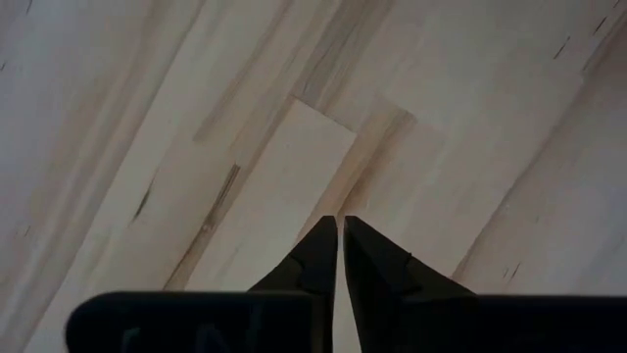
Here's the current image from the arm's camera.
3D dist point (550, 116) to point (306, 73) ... 13.9 centimeters
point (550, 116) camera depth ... 17.7 centimeters
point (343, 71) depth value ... 17.7 centimeters
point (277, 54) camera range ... 17.8 centimeters
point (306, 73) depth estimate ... 17.8 centimeters
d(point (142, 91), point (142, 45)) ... 2.6 centimeters
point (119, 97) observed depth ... 18.3 centimeters
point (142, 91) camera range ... 18.2 centimeters
